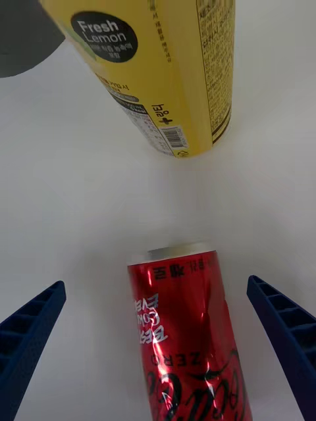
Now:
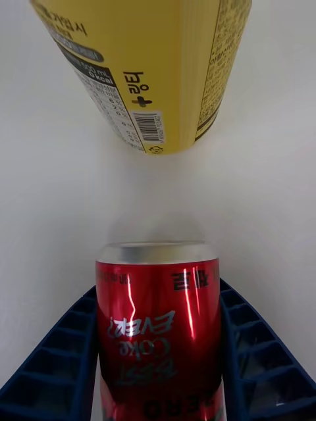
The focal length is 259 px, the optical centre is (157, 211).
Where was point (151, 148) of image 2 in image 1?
[178, 153]
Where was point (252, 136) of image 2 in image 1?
[261, 134]
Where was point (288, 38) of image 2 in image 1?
[285, 50]
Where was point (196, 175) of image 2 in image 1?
[217, 171]
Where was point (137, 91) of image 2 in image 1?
[162, 115]
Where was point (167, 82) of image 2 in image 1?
[180, 107]
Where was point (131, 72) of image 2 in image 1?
[156, 105]
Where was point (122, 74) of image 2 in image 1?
[151, 106]
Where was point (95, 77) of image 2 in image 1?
[134, 110]
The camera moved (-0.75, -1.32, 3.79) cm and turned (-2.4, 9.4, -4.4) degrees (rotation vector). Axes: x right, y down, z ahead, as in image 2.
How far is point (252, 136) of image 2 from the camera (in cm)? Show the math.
Match in image 1: (261, 134)
Lens distortion: small
Corrected for the turn = (261, 134) rotated by (2.4, -9.4, 4.4) degrees = (221, 133)
Parallax in x = 221 − 252 = -31 px
Pixels from centre = 221 − 157 = 64 px
Depth = (focal length × move right − pixels from centre × move ahead) / parallax = (259 × (-0.75) − 64 × 3.79) / (-31) = (-194.25 − 242.56) / (-31) = -436.81 / (-31) = 14.1 cm
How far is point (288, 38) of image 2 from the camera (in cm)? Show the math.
Match in image 1: (285, 50)
Lens distortion: small
Corrected for the turn = (285, 50) rotated by (2.4, -9.4, 4.4) degrees = (250, 55)
Parallax in x = 250 − 288 = -38 px
Pixels from centre = 250 − 157 = 93 px
Depth = (focal length × move right − pixels from centre × move ahead) / parallax = (259 × (-0.75) − 93 × 3.79) / (-38) = (-194.25 − 352.47) / (-38) = -546.72 / (-38) = 14.4 cm
